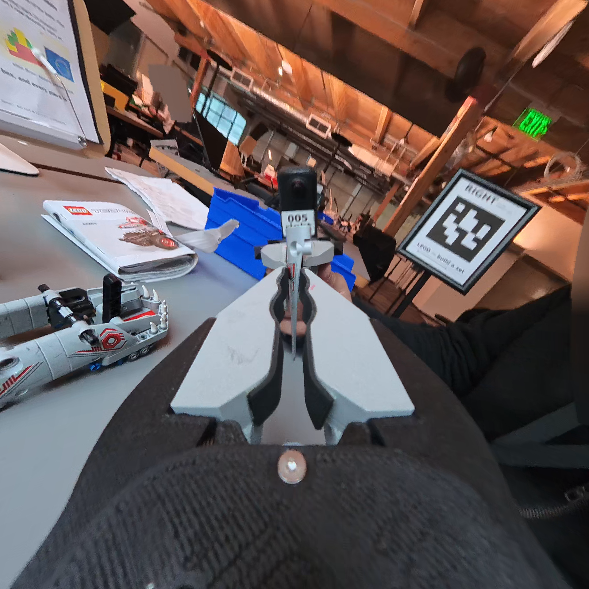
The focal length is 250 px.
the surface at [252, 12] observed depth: 3557 mm
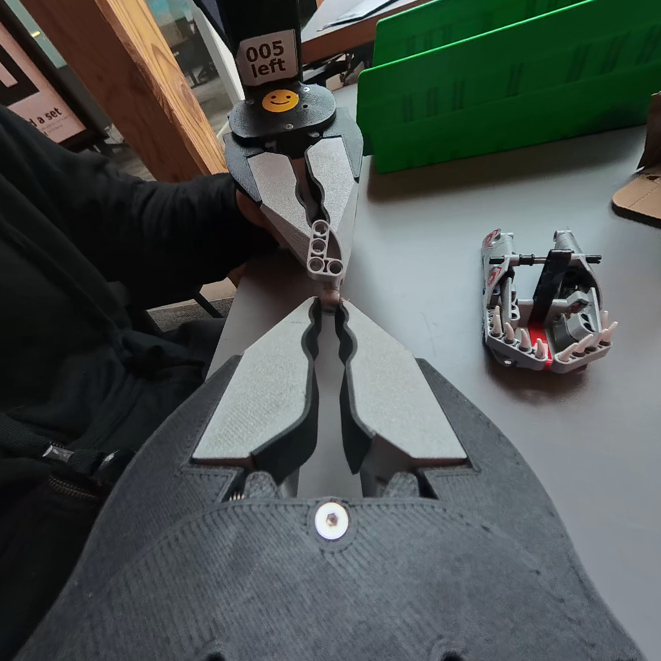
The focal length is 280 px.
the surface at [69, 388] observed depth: 250 mm
